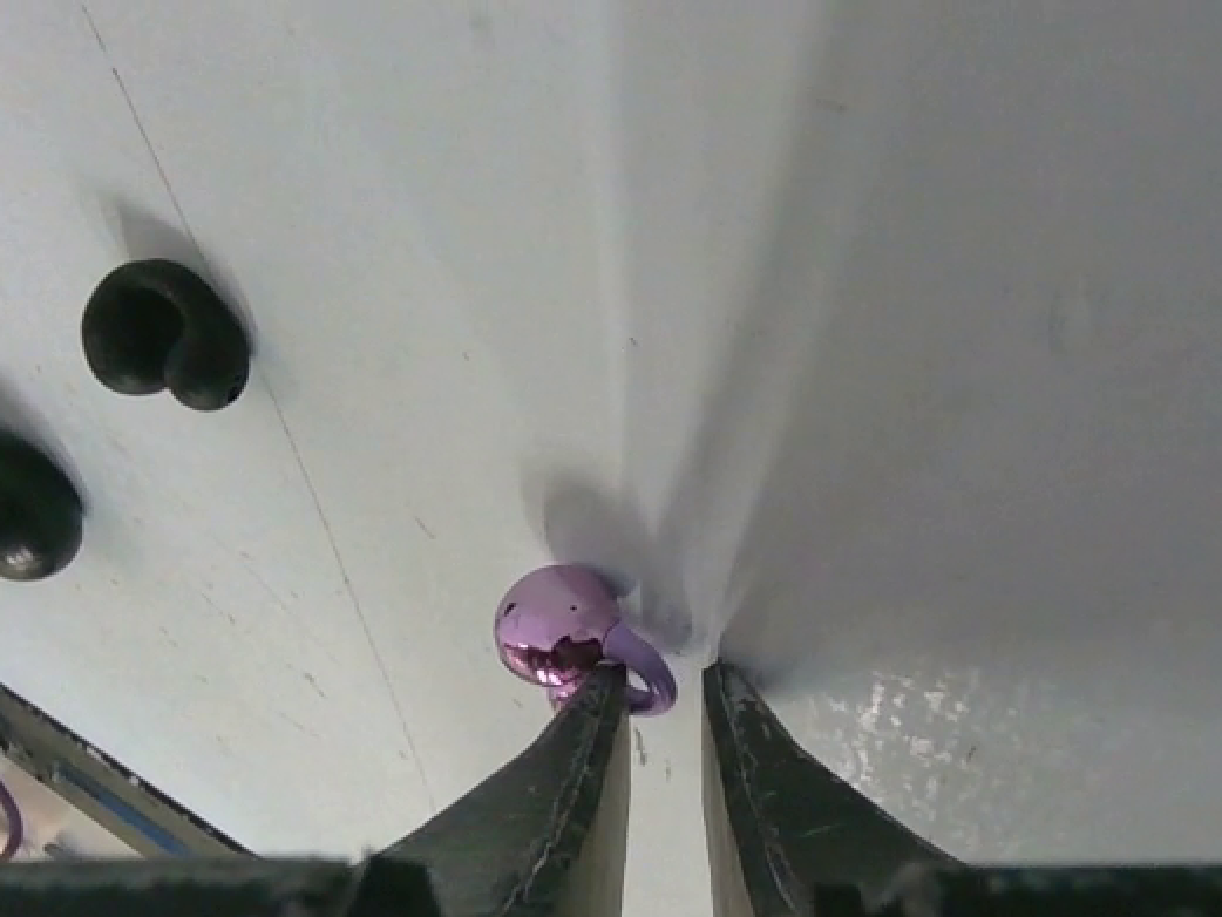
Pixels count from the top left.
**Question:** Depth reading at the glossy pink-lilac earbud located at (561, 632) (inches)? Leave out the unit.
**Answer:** 5.8

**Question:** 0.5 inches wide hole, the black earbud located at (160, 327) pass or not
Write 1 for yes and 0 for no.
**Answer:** 0

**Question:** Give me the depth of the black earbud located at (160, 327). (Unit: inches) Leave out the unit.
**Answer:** 6.1

